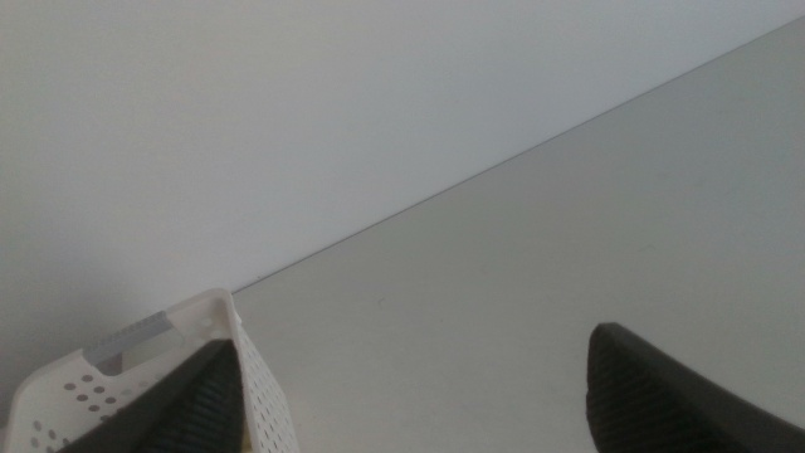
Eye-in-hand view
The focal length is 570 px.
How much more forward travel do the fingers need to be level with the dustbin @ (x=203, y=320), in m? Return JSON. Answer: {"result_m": 0.33}
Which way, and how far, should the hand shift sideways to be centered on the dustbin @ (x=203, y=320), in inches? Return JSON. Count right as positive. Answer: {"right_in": -7}
